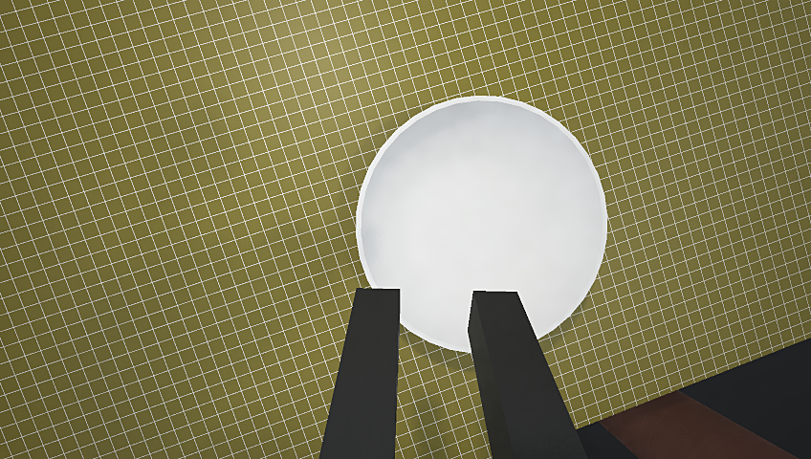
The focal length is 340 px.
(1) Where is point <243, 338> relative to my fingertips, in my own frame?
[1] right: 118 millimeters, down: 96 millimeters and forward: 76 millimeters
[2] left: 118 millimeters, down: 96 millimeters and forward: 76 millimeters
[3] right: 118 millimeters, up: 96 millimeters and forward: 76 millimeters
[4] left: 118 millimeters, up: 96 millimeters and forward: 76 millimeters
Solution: [2]
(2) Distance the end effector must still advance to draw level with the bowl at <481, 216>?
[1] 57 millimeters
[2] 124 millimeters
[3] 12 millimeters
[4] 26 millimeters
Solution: [2]
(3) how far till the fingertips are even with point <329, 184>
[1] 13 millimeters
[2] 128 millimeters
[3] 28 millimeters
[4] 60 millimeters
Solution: [2]
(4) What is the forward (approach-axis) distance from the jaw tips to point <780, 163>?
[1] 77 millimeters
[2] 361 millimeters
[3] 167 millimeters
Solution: [3]
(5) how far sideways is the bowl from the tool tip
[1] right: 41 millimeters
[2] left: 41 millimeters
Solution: [1]
